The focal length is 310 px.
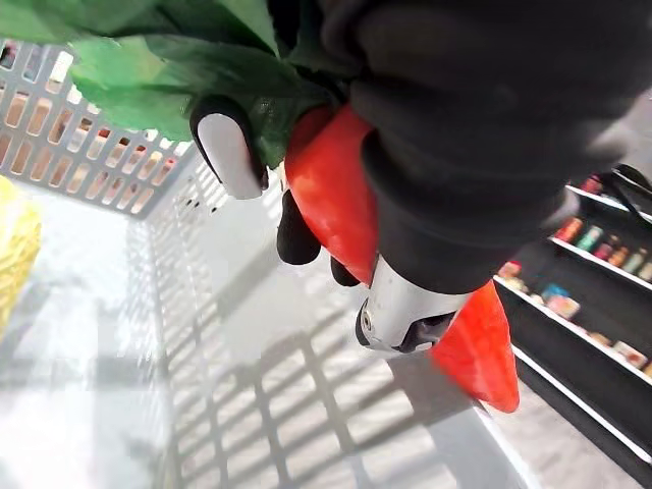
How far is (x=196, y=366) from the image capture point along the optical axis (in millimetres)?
247

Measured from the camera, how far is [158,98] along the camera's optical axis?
10.5cm

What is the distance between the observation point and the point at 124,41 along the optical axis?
0.271ft

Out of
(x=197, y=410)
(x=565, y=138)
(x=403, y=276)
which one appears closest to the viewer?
(x=565, y=138)

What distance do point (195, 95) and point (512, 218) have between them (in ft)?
0.34

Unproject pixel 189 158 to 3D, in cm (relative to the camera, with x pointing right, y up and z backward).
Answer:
(-15.3, 10.2, -32.4)

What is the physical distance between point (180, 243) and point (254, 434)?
197mm

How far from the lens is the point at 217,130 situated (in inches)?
4.11

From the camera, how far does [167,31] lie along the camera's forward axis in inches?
3.13

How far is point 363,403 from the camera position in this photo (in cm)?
16.1

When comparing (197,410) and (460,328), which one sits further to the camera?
(197,410)

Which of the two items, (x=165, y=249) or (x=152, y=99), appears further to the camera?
(x=165, y=249)

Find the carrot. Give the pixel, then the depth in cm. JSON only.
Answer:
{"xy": [331, 188], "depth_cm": 9.5}

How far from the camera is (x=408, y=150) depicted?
61mm

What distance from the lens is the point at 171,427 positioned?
0.772 ft

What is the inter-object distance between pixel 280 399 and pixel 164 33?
187 mm

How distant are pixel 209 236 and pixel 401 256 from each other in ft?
0.83

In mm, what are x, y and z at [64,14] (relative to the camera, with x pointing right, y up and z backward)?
(-68, 60, -75)
